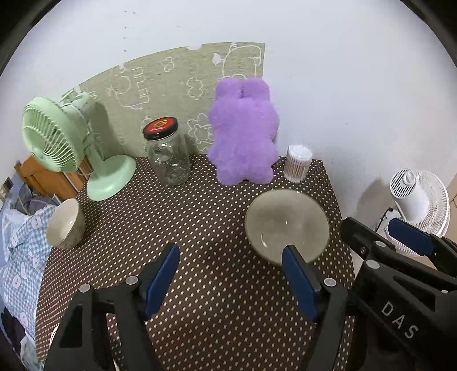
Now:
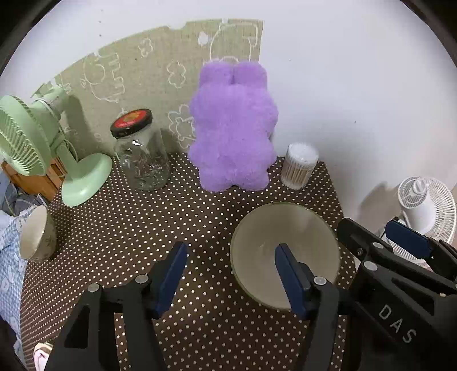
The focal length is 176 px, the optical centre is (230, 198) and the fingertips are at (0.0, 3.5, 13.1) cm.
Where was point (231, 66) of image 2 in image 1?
[241, 82]
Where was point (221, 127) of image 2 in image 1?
[234, 133]
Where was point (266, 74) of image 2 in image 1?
[269, 88]
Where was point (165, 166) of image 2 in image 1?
[187, 165]
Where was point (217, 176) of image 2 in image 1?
[232, 171]
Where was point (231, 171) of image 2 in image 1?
[243, 167]
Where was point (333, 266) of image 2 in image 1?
[323, 238]
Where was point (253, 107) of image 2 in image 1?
[259, 116]
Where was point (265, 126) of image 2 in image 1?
[269, 131]
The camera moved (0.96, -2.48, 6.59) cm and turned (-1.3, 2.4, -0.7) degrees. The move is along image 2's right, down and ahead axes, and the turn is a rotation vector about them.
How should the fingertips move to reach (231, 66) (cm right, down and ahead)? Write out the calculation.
In image 1: (241, 82)
Lens distortion: too large to triangulate
Depth ≈ 22.2 cm
Right of the camera ≈ 0.2 cm
Down from the camera ≈ -21.1 cm
Offset = (right, down, depth) - fingertips = (0.2, -21.1, 22.2) - (0.0, 3.5, 13.1) = (0.2, -24.6, 9.1) cm
Between the fingers? no
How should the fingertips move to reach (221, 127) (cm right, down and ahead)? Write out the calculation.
In image 1: (234, 133)
Lens distortion: small
With the camera's turn undone = (234, 133) rotated by (1.3, -2.4, 0.7) degrees = (227, 128)
Shift in x = 227 - 221 = 6 px, too small to triangulate
Depth ≈ 23.2 cm
Right of the camera ≈ -1.2 cm
Down from the camera ≈ -10.0 cm
Offset = (right, down, depth) - fingertips = (-1.2, -10.0, 23.2) - (0.0, 3.5, 13.1) = (-1.2, -13.5, 10.1) cm
Between the fingers? no
